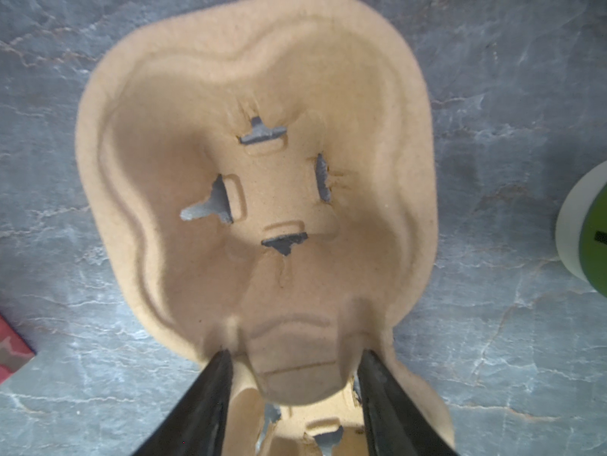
Which lies at a shorter distance from the camera: the spot at 21,392 or the cardboard tray at pixel 261,189? The cardboard tray at pixel 261,189
Length of the straight line joining the spot at 298,95 and the spot at 178,67? Roughly is fine. About 4 cm
Identify the one closer to the camera: the spot at 178,67 or the spot at 298,95. The spot at 178,67
Next, the distance between the cardboard tray at pixel 261,189 and the spot at 21,392. Roughly is fine. About 18 cm
